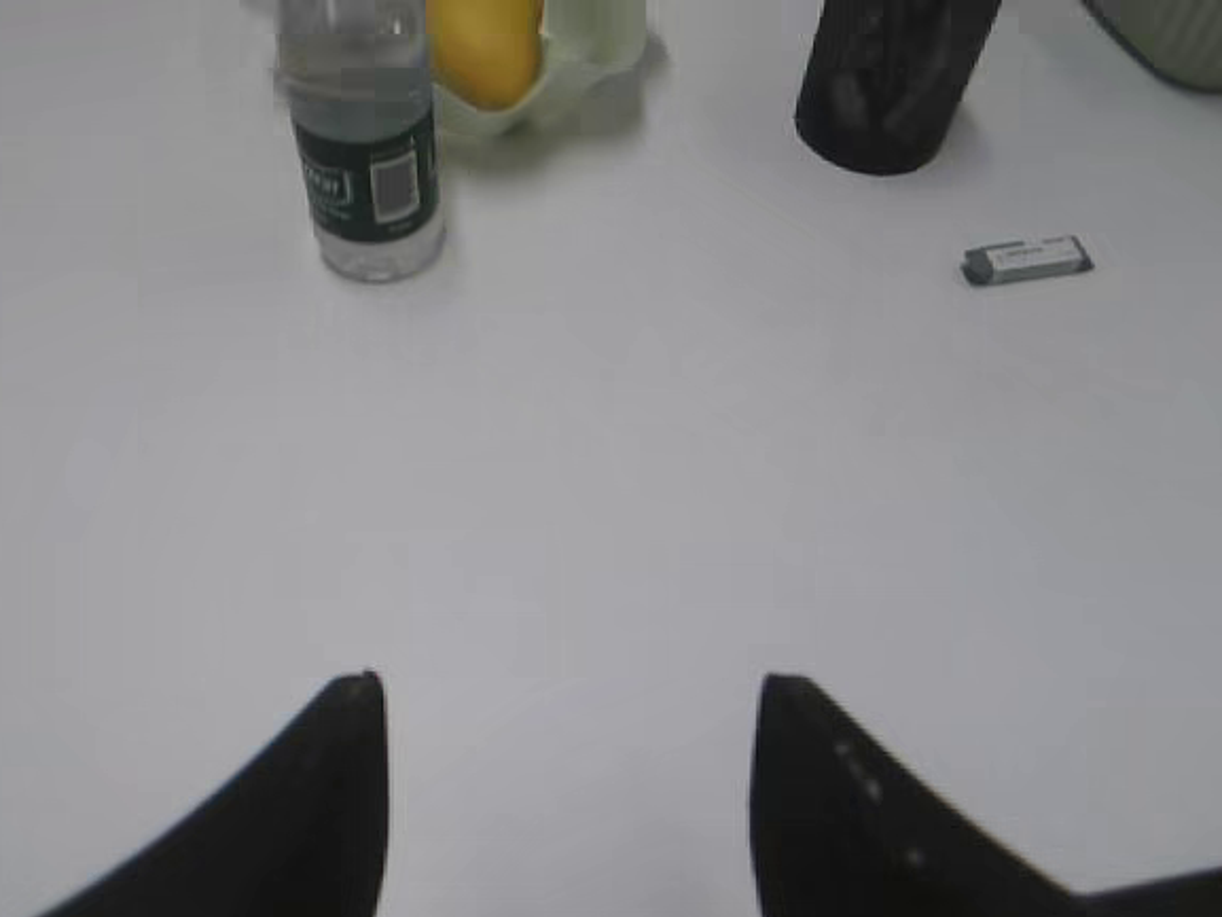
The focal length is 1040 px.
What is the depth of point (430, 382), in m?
0.42
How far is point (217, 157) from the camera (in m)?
0.49
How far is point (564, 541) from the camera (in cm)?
38.1
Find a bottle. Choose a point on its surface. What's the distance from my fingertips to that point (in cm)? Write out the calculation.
Where the fingertips would meet: pixel (571, 755), depth: about 12.0 cm
Bottle: pixel (354, 64), depth: about 37.9 cm
Forward = object depth - fingertip depth = 37.9 - 12.0 = 25.9 cm
Right of the fingertips: about -7.4 cm
Down from the fingertips: about -18.1 cm
Distance = sqrt(forward^2 + right^2 + down^2) = sqrt(25.9^2 + (-7.4)^2 + (-18.1)^2) = 32.5 cm
